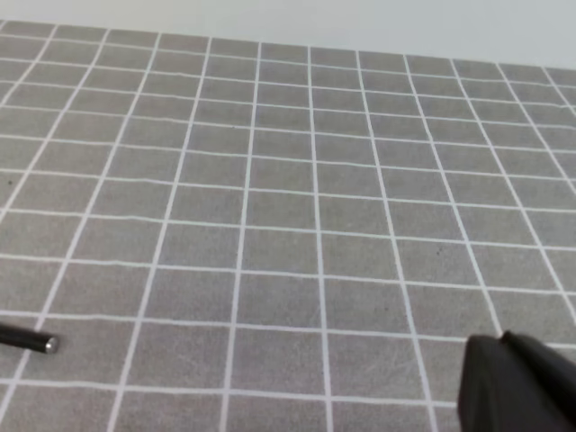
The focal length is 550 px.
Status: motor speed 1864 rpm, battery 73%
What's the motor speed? 1864 rpm
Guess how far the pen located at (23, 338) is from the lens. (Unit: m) 0.266 metres
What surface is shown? It is a grey tiled surface with pale grout lines.
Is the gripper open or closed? I can't tell, because only a dark, blurry part is visible at the lower right edge.
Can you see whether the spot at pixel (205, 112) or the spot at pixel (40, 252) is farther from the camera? The spot at pixel (205, 112)
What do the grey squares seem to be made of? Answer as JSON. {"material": "ceramic or stone tile"}
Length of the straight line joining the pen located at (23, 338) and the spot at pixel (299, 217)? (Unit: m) 0.189 metres
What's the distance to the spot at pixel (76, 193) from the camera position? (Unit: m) 0.359 metres
